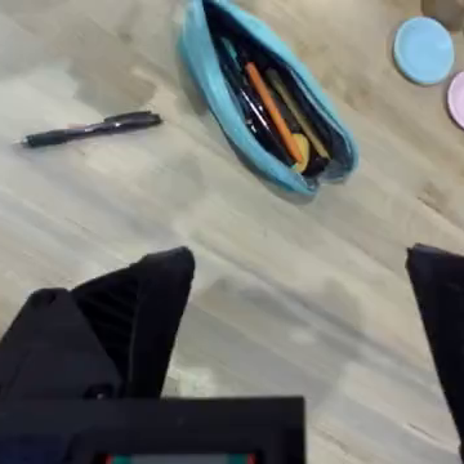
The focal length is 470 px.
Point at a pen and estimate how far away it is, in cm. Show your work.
Location: (141, 120)
Edge pixels: (22, 142), (159, 116)
Apparent span = √((159 - 22)² + (142 - 116)²) = 139 px
Physical span ≈ 13.2 cm
Depth = focal length × physical span / apparent span = 470 × 13.2 / 139 = 44.6 cm
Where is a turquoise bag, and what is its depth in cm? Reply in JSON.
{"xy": [197, 50], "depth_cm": 45.9}
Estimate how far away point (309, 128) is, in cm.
50.8
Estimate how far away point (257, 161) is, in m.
0.488
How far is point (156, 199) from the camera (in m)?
0.492
